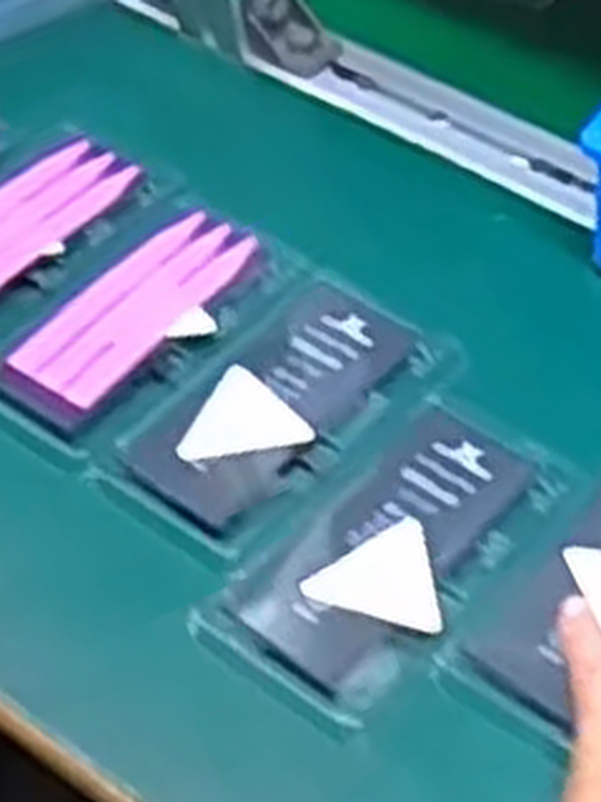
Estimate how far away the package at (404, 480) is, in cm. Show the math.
Edge pixels: (538, 447), (293, 695)
Real size ≈ 12.0 cm
Size in the image = √((538 − 293)² + (695 − 447)²) = 349 px
Focal length ≈ 1590 px
Depth = focal length × real size ÷ size in the image = 1590 × 12.0 ÷ 349 = 54.7 cm
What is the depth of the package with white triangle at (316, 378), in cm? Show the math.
Edge pixels: (159, 512), (389, 312)
Real size ≈ 11.2 cm
Size in the image = √((389 − 159)² + (512 − 312)²) = 305 px
Depth = focal length × real size ÷ size in the image = 1590 × 11.2 ÷ 305 = 58.4 cm
